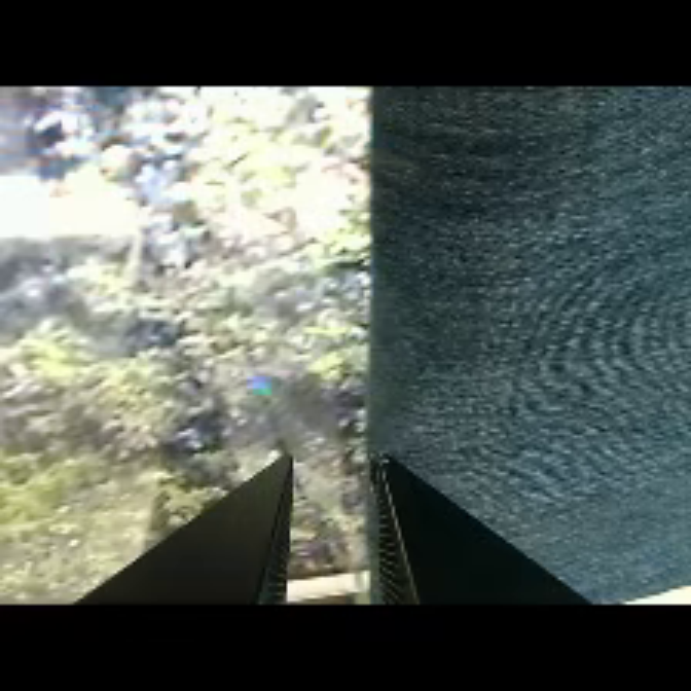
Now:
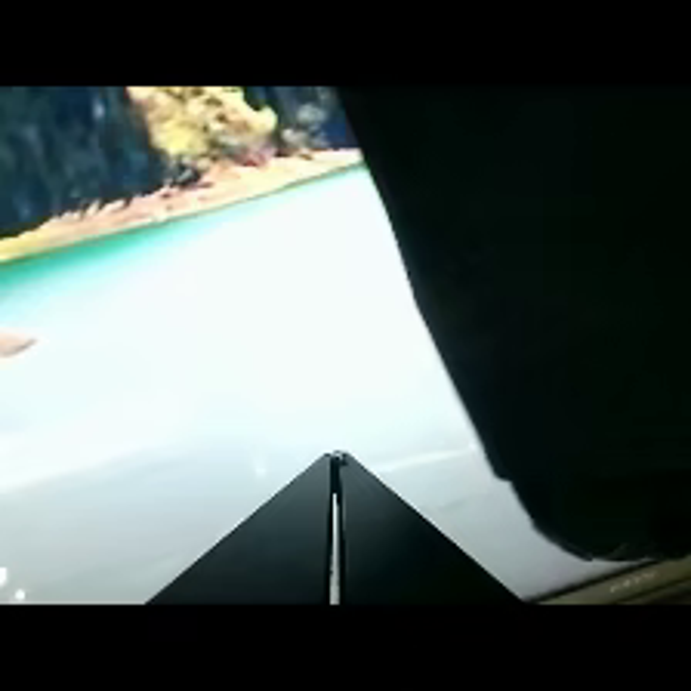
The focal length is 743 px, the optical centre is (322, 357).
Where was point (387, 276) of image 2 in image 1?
out of view
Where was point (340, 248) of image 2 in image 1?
out of view
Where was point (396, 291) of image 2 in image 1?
out of view
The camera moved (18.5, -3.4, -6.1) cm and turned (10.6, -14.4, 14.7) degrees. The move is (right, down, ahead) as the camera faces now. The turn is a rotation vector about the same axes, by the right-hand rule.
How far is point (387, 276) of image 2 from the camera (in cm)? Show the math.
Same point in image 1: out of view, so can't triangulate
Estimated depth ~ 27.6 cm
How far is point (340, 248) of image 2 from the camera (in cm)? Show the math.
Same point in image 1: out of view, so can't triangulate
Estimated depth ~ 27.6 cm
